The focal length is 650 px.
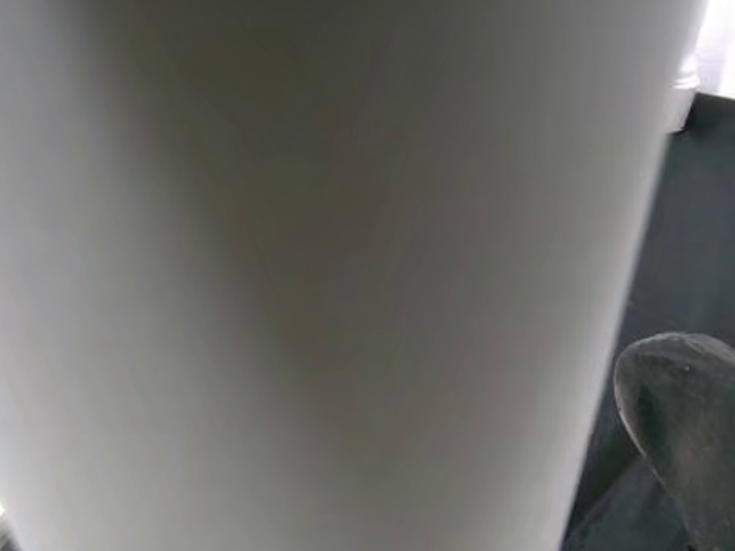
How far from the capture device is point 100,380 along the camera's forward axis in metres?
0.043

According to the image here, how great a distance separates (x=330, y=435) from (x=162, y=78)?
2.5 centimetres

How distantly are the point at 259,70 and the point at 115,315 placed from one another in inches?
0.71

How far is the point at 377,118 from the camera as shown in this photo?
0.037 metres

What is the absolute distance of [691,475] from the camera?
0.235 feet

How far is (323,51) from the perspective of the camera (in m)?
0.035

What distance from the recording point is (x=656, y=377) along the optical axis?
0.257 ft

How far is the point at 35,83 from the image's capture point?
38mm

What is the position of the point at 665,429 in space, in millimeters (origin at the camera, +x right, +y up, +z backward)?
(39, -20, -81)

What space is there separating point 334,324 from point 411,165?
0.011m

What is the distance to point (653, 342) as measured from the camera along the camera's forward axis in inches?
3.99

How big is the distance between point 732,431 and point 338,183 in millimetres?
58

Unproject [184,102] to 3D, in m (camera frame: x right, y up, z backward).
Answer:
(-0.010, 0.010, -0.037)

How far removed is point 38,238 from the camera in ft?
0.133

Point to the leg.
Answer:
(305, 273)
